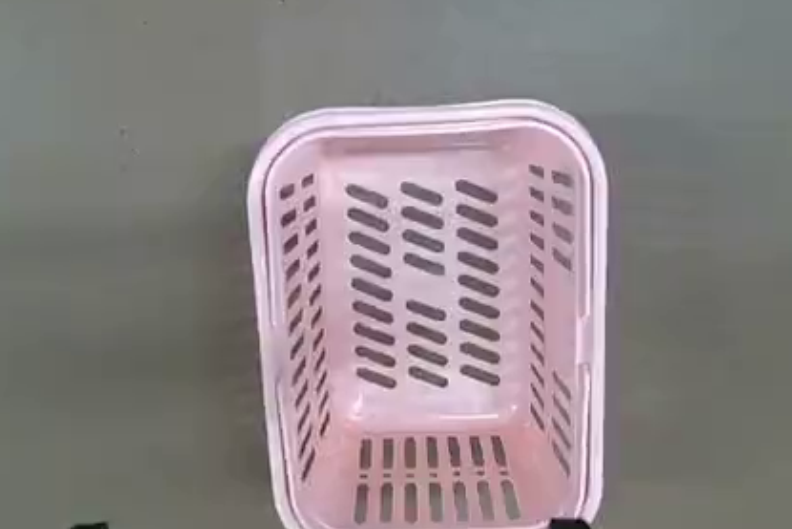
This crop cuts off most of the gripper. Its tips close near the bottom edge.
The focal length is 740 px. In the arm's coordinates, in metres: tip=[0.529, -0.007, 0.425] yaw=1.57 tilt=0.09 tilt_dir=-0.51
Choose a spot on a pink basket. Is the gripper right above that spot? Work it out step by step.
Pink basket: pixel (428, 327)
Where the gripper would land: (393, 232)
Gap right in the picture ~ 0.026 m
Gap up in the picture ~ -0.076 m
Picture right, in the arm's axes = (cos(yaw), sin(yaw)) = (cos(1.57), sin(1.57)) = (0.001, 1.000)
Picture up, in the arm's axes = (-sin(yaw), cos(yaw)) = (-1.000, 0.001)
Move = gap right * picture right + gap up * picture up = 0.026 * (0.001, 1.000) + (-0.076) * (-1.000, 0.001) = (0.076, 0.026) m
Target = tip + move = (0.529, -0.007) + (0.076, 0.026) = (0.605, 0.019) m
Distance to move = sqrt(0.076**2 + 0.026**2) = 0.080 m
Lined up (within 0.02 m)? 0.080 >= 0.02, so no
